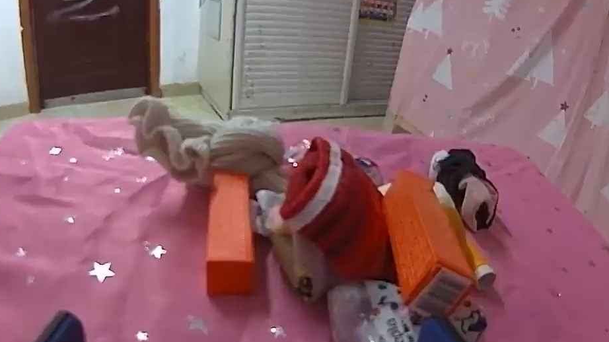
Q: Imagine looking back at the camera from the far side of the scene. Would the beige sock located at (205, 144) be on your right or left compared to the black-and-white sock located at (465, 184)? Format: JSON
A: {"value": "right"}
Q: Scanning the photo from the right edge inward, does the black-and-white sock located at (465, 184) show up later than the beige sock located at (205, 144)? Format: JSON
A: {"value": "no"}
